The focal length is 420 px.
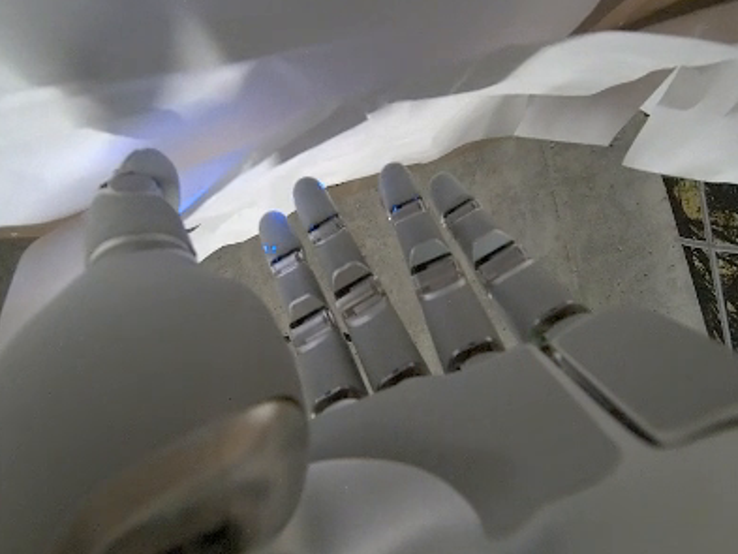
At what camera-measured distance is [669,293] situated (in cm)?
81.4

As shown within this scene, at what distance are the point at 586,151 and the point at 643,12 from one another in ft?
2.083

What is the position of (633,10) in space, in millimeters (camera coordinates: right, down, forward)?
(126, -117, 203)

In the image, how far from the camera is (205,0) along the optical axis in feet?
0.257

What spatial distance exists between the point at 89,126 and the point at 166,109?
0.020 meters

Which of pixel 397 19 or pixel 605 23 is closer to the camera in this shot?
pixel 397 19

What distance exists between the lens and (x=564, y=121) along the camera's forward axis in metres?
0.231

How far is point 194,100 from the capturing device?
0.113 meters

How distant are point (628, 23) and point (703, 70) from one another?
42 mm

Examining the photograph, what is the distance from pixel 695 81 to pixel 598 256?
2.142ft

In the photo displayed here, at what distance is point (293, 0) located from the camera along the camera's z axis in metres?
0.089

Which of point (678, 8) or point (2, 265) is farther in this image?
point (2, 265)

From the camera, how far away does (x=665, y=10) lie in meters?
0.220

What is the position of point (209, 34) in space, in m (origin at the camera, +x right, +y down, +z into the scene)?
(-0.035, -0.048, 0.088)

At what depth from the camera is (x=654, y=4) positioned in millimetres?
206

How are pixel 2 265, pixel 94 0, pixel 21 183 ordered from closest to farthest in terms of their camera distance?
pixel 94 0 → pixel 21 183 → pixel 2 265

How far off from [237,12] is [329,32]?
2.7 cm

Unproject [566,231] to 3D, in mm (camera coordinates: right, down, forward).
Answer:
(368, -78, 796)

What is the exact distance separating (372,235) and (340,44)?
661 mm

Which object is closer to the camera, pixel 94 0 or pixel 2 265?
pixel 94 0

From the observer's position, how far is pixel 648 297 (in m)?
0.816

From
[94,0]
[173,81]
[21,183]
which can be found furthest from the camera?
[21,183]

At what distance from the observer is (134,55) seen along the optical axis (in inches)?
3.37
